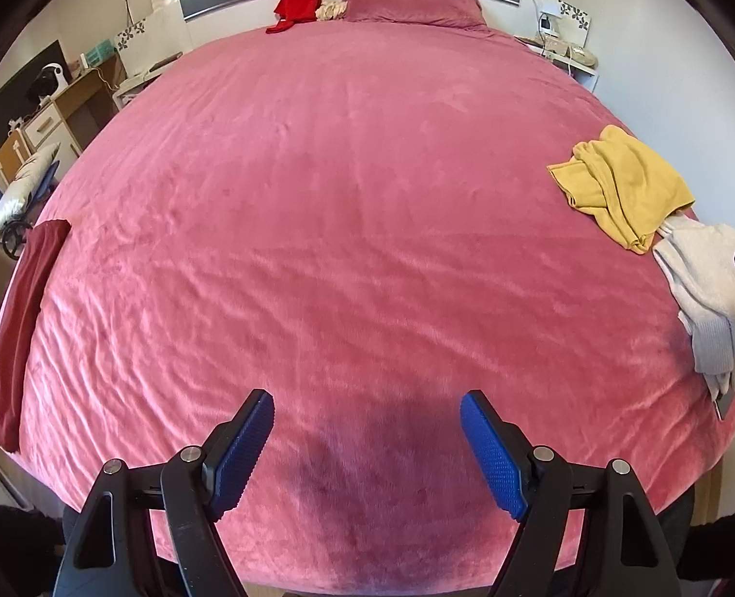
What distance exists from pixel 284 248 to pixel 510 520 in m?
0.31

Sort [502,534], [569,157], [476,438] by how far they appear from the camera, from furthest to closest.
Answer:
[569,157], [502,534], [476,438]

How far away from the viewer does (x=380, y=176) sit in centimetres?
31.8

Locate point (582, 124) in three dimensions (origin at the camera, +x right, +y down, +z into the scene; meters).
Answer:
(0.475, -0.396, 0.451)

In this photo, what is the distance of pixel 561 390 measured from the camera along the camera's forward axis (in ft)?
0.68

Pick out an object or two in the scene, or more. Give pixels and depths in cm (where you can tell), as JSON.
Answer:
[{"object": "red garment", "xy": [294, 6]}, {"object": "bed", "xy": [346, 203], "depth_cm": 29.9}, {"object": "pillow", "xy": [409, 6]}, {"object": "dark red cloth", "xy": [22, 314]}]

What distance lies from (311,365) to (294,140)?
307mm

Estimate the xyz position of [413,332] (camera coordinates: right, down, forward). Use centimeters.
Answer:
(3.7, 2.7, 23.4)

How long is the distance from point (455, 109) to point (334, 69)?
29.7 centimetres

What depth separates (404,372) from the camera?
0.22 m

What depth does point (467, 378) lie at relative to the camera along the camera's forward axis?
216 millimetres

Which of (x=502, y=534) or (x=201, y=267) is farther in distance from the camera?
(x=201, y=267)

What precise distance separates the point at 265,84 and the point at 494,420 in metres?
0.68

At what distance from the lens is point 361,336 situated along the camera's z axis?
0.23m

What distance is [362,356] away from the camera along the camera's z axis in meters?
0.23

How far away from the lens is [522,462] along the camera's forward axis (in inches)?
2.59

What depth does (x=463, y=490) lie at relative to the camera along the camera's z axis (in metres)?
0.18

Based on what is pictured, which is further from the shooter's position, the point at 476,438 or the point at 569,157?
the point at 569,157
